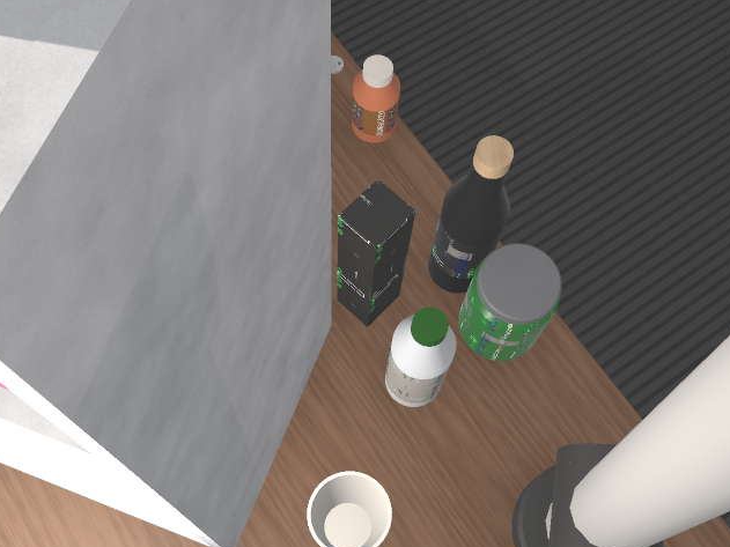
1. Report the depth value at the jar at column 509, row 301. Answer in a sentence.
It's 78 cm away.
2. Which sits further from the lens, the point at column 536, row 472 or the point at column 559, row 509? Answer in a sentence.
The point at column 536, row 472 is the farther one.
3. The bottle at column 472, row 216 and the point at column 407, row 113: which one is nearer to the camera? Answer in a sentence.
The bottle at column 472, row 216 is closest.
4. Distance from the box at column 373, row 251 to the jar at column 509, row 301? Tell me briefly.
Roughly 14 cm in a straight line.
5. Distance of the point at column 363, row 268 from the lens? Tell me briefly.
Estimated at 77 cm.
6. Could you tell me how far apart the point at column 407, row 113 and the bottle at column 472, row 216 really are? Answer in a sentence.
I'd say 103 cm.
